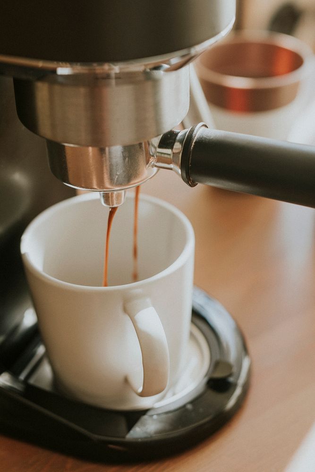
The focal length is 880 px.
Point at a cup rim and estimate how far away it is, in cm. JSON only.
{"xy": [109, 288], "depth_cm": 40.3}
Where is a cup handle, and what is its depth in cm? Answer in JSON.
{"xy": [149, 346], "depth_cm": 39.9}
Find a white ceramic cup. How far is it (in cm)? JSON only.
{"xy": [119, 314], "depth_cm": 41.0}
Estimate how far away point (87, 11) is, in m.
0.32
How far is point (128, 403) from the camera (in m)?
0.45
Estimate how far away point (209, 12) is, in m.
0.33
